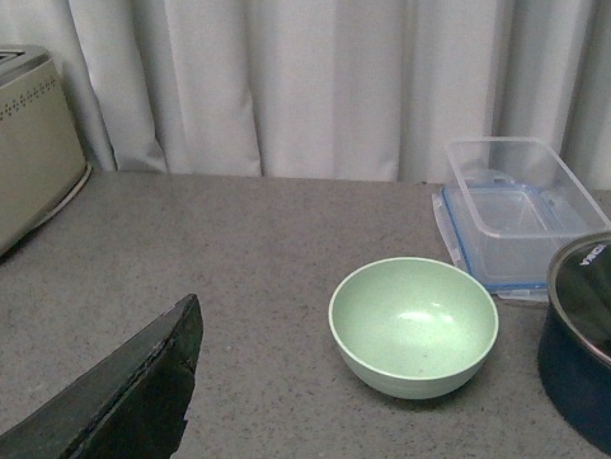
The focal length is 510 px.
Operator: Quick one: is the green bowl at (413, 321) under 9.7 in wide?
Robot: yes
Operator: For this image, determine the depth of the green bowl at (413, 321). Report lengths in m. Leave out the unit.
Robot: 0.459
